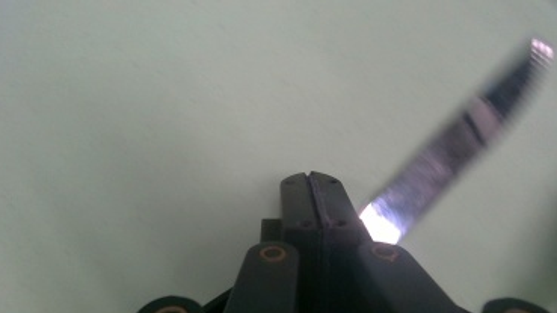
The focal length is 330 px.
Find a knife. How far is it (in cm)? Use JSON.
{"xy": [396, 207], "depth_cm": 11.0}
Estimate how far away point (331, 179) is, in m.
0.11
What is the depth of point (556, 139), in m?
0.11
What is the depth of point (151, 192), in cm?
11.7
